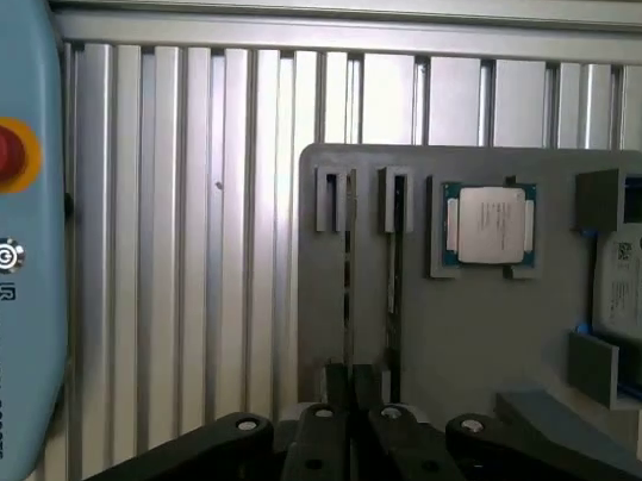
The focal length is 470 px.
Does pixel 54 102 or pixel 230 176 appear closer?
pixel 54 102

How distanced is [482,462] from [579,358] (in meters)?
0.207

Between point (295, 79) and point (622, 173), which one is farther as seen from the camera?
point (295, 79)

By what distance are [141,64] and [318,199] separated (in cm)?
13.2

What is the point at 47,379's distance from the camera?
0.233m

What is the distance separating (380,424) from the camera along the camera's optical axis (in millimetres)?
107

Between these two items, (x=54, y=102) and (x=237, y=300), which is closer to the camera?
(x=54, y=102)

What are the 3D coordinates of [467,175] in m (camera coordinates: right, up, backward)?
(0.084, 0.038, -0.272)

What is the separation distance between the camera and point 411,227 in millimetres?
248

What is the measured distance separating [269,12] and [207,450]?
0.252m

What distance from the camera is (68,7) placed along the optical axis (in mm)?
265

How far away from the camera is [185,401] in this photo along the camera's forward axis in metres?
0.277

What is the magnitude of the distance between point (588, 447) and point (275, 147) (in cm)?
21.6

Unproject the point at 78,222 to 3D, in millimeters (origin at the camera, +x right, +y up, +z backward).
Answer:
(-141, 11, -268)

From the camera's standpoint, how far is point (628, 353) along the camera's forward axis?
24.6 cm

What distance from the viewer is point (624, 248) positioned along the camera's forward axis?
0.249m

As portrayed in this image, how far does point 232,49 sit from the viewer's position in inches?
10.63

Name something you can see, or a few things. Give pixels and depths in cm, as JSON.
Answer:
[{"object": "square silver processor", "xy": [492, 225], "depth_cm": 26.1}, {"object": "grey holder tray", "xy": [479, 338], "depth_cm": 27.7}, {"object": "slatted aluminium table", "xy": [217, 243], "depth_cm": 27.7}]
